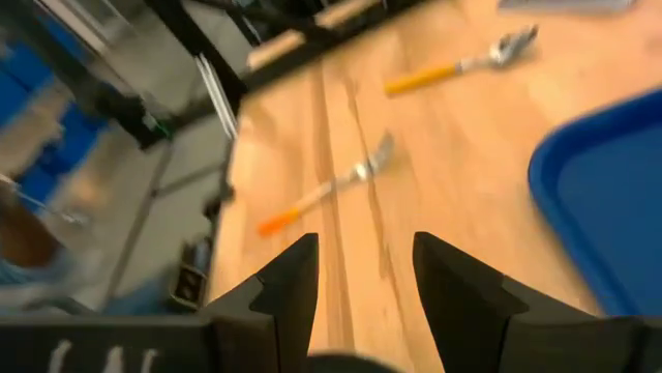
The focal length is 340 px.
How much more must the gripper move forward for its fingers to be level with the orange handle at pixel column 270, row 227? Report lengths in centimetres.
27.5 cm

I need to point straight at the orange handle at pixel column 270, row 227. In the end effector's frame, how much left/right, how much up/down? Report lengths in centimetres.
8.8 cm left, 13.6 cm down

